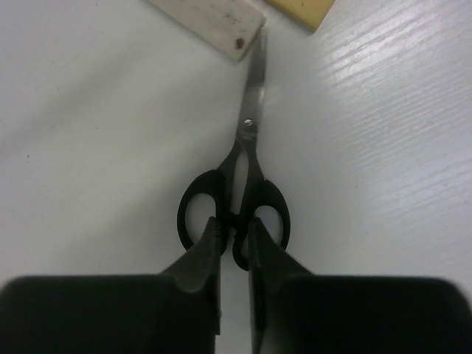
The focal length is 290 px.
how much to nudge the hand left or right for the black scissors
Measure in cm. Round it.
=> 1 cm left
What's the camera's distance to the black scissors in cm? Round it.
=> around 14 cm
